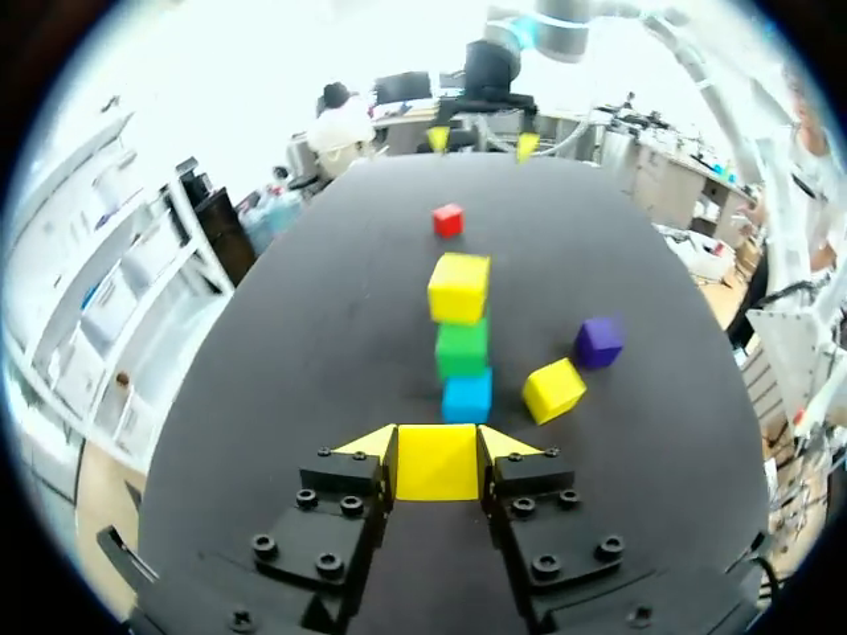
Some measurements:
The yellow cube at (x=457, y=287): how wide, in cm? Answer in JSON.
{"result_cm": 3.4}
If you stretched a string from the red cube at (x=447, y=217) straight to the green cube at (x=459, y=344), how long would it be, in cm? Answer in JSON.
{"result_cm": 22.4}
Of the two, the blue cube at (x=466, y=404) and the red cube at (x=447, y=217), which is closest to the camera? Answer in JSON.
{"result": "blue cube"}
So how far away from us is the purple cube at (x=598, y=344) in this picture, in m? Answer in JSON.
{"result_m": 0.195}
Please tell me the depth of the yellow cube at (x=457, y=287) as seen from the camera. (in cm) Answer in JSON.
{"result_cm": 16.0}
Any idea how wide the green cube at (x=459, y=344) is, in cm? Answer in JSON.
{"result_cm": 3.3}
